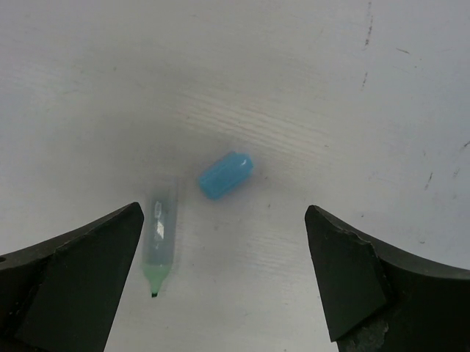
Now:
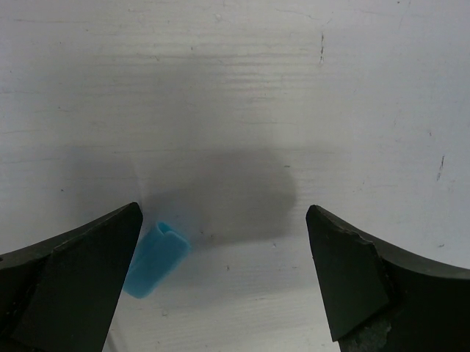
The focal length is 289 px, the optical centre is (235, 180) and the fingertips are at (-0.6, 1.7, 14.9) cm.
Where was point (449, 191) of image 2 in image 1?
[433, 200]
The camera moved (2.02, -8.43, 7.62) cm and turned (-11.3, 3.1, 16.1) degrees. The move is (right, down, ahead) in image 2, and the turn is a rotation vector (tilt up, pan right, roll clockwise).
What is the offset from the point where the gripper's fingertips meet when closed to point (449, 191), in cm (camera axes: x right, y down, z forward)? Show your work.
In image 1: (433, 200)
Lens distortion: small
Without the rotation = (433, 200) rotated by (11.3, -3.1, -16.1) degrees = (405, 91)
Shift in y = 91 − 191 = -100 px
Pixels from centre = 91 − 180 = -89 px
Depth = (focal length × move down − pixels from centre × move ahead) / shift = (289 × (-8.43) − (-89) × 7.62) / (-100) = (-2436.27 − (-678.18)) / (-100) = -1758.09 / (-100) = 17.6 cm
Right of the camera ≈ 13.2 cm
Down from the camera ≈ 0.7 cm
From the fingertips = (right, down, depth) − fingertips = (13.2, 0.7, 17.6) − (-0.6, 1.7, 14.9) = (13.8, -1.0, 2.7) cm
Between the fingers? no
